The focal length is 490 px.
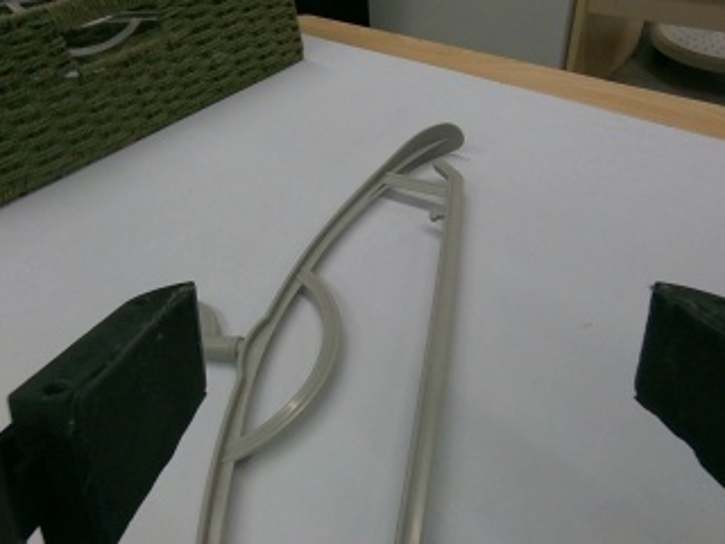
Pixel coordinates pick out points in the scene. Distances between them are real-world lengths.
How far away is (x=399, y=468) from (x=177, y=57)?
0.41 meters

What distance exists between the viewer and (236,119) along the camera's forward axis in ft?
1.53

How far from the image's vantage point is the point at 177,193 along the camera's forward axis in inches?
15.33

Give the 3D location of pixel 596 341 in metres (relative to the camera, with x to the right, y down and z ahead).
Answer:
(0.120, 0.035, 0.247)

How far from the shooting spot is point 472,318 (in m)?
0.27

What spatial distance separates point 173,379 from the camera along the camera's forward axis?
0.275 feet

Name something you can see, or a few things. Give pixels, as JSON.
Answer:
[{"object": "grey hanger", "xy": [350, 295]}]

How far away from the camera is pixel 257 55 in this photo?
1.667 feet

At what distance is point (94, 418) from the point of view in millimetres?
64

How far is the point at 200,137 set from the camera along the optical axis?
1.481 ft

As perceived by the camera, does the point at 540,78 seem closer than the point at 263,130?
No

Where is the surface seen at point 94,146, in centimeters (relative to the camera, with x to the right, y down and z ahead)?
(-23.3, -11.0, 43.3)

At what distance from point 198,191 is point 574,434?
31.2cm

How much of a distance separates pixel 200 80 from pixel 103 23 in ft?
0.30

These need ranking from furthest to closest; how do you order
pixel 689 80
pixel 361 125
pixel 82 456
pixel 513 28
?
1. pixel 689 80
2. pixel 513 28
3. pixel 361 125
4. pixel 82 456

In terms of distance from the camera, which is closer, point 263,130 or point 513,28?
point 263,130

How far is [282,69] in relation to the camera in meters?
0.54

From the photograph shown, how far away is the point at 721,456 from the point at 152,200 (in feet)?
1.28
